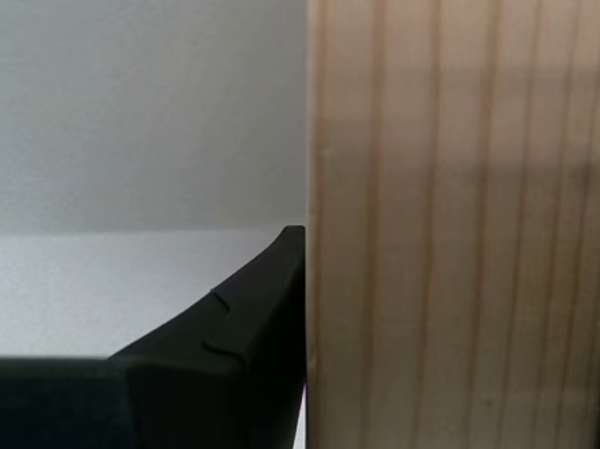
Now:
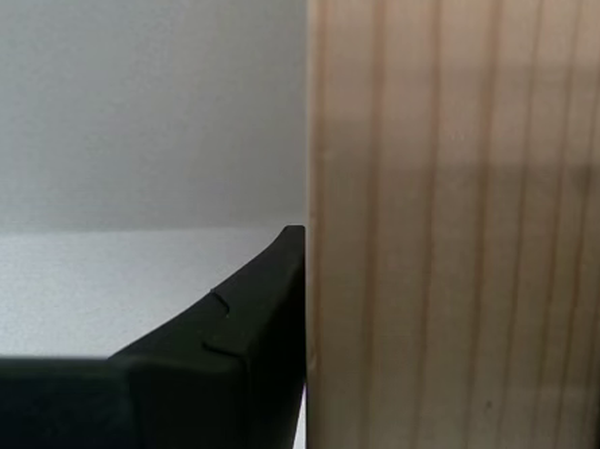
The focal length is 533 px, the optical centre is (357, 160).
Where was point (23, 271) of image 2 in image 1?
[24, 278]
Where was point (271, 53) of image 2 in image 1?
[266, 57]
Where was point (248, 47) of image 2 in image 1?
[243, 52]
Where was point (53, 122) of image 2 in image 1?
[51, 129]
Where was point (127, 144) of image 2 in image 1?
[125, 150]
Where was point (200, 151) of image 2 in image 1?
[197, 156]
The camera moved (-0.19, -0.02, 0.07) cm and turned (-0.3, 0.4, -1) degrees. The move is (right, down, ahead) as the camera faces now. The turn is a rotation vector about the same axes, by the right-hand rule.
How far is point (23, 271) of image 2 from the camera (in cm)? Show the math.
Match in image 1: (24, 278)
Lens distortion: small
Without the rotation = (24, 278) rotated by (0.3, -0.4, 1) degrees = (17, 270)
Shift in x = 17 - 23 = -6 px, too small to triangulate
Depth by eye: about 12.6 cm
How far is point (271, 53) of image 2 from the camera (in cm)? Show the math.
Match in image 1: (266, 57)
Lens distortion: small
Without the rotation = (266, 57) rotated by (0.3, -0.4, 1) degrees = (264, 52)
Shift in x = 264 - 271 = -7 px, too small to triangulate
Depth by eye: about 12.3 cm
